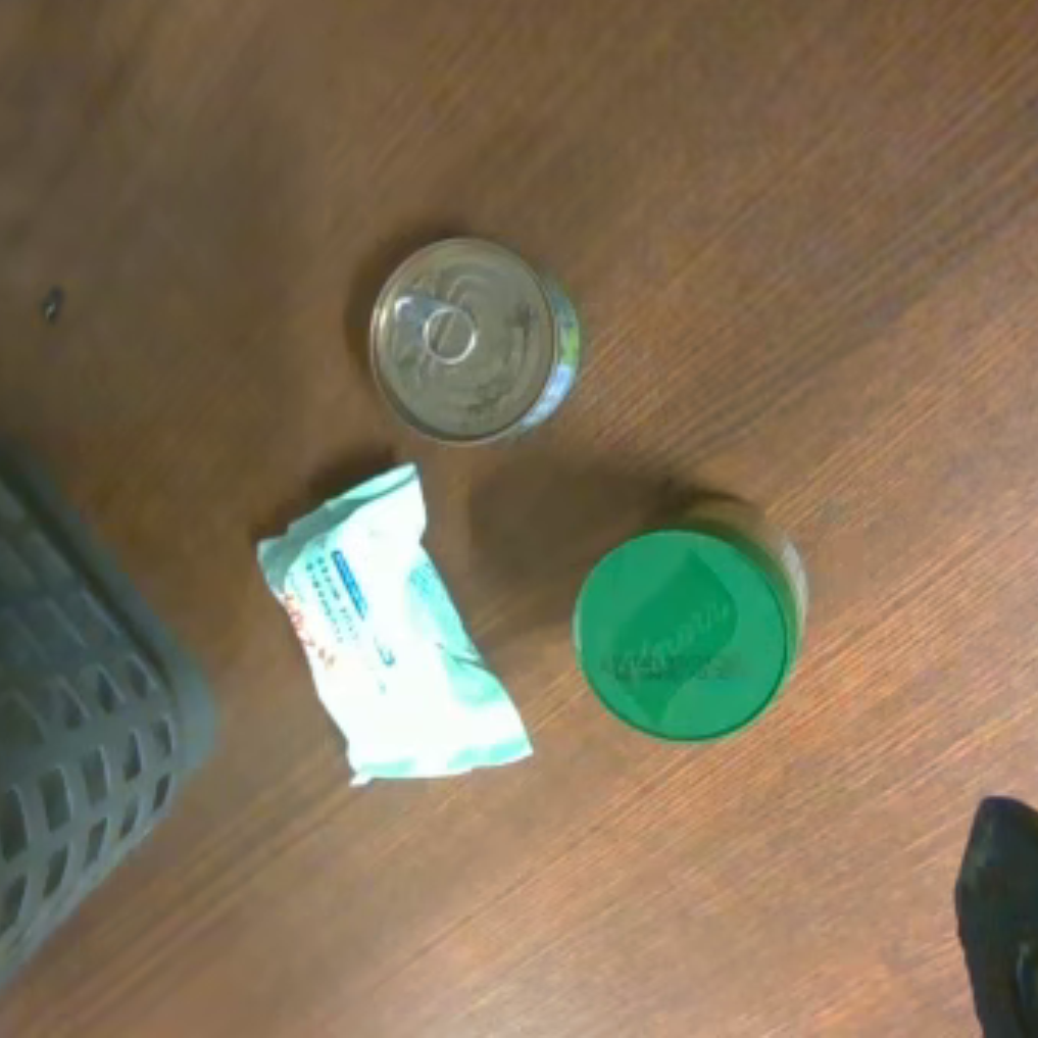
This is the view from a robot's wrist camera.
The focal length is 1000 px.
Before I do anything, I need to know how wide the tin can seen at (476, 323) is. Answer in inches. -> 3.1 inches wide.
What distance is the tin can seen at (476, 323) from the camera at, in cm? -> That's 36.7 centimeters.
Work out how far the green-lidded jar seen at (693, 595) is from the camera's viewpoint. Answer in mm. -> 296 millimeters or so.
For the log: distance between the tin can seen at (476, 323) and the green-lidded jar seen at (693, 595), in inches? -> My estimate is 5.2 inches.
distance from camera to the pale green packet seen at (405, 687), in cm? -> Its depth is about 38.4 centimeters.
